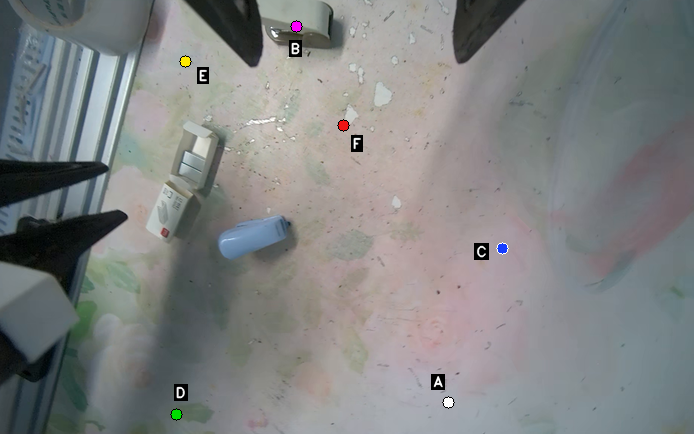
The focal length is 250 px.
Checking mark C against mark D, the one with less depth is mark C.
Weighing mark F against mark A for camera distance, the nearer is mark F.
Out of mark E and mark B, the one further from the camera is mark E.
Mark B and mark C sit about 280 millimetres from each other.
